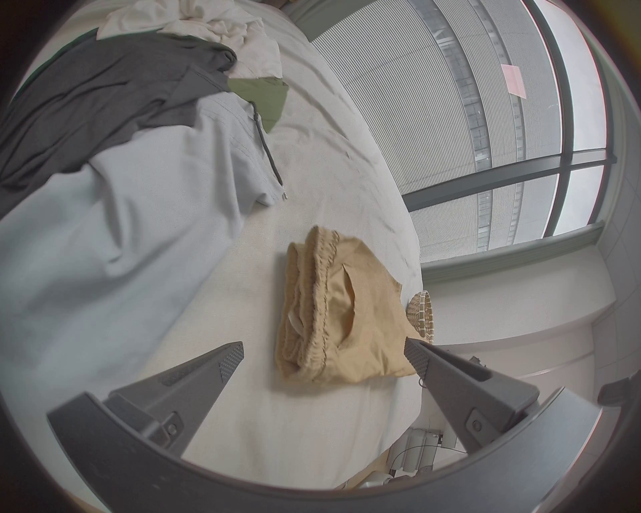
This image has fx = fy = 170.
| estimated depth of the surface at (298, 318) (mm) | 153 |
| the surface at (167, 203) distance from viewpoint (mm) | 92 |
| distant one of the surface at (477, 208), the surface at (311, 216) | surface at (477, 208) |
